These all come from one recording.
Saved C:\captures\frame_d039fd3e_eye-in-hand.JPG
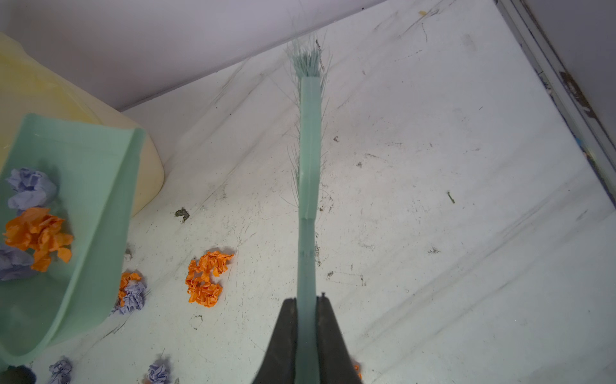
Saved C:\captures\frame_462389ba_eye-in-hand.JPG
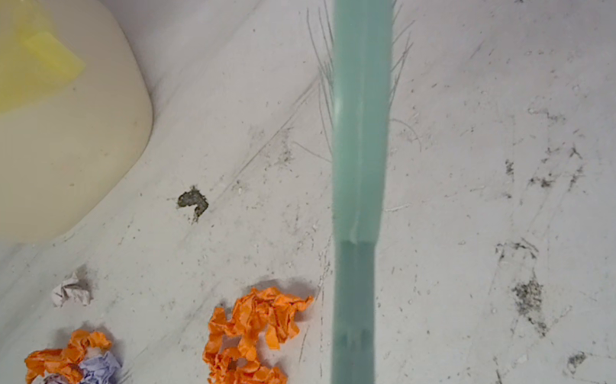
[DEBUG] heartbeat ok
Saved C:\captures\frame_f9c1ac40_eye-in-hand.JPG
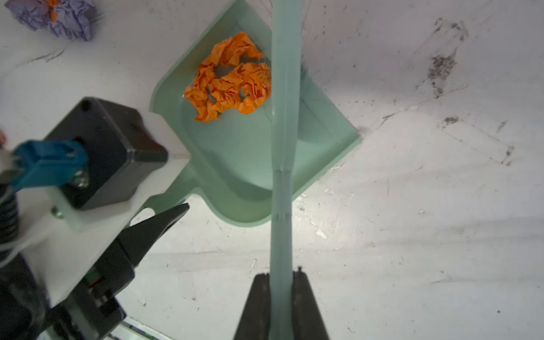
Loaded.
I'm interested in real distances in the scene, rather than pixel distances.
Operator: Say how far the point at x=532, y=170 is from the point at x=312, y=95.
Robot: about 16.1 centimetres
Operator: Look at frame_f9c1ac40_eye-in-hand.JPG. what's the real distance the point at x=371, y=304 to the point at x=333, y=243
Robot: about 6.1 centimetres
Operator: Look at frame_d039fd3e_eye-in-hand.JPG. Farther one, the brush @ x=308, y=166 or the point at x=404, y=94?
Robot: the point at x=404, y=94
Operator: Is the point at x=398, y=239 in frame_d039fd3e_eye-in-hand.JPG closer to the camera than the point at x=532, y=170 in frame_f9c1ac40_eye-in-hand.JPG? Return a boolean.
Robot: false
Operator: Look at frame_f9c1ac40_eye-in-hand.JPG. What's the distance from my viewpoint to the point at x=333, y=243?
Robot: about 22.3 centimetres
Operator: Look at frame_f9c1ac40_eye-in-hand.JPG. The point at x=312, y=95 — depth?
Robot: about 19.6 centimetres
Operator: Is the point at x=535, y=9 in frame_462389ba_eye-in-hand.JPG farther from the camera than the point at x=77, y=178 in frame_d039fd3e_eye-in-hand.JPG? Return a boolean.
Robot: true
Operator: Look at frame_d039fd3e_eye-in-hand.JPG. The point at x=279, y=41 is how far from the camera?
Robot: about 44.9 centimetres
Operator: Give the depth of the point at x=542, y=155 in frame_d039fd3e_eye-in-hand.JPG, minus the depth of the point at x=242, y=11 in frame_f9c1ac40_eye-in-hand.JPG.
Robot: 7.8 centimetres
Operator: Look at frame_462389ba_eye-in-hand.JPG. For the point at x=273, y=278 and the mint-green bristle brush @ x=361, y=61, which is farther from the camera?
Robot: the point at x=273, y=278
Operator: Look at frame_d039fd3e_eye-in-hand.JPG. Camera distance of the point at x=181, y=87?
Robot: about 47.7 centimetres
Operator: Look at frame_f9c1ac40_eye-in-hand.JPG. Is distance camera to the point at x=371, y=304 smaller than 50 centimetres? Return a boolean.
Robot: true
